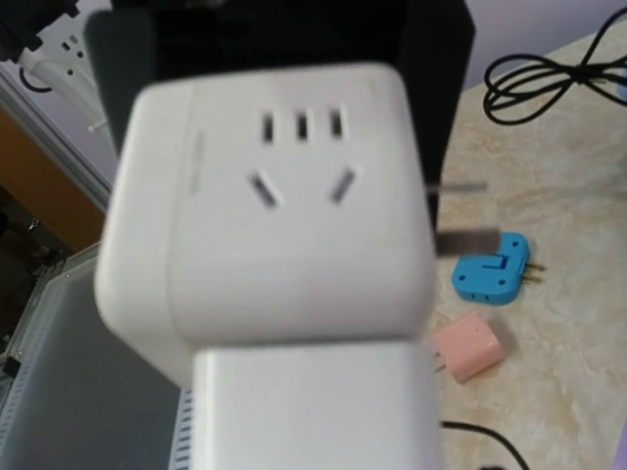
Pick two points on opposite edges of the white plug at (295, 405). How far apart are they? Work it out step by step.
Real size ≈ 3.7 cm
Opposite edges: (195, 405), (435, 405)
Size in pixels = 435 - 195 = 240 px
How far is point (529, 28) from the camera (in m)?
0.611
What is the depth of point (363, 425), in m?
0.068
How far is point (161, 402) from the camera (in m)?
0.512
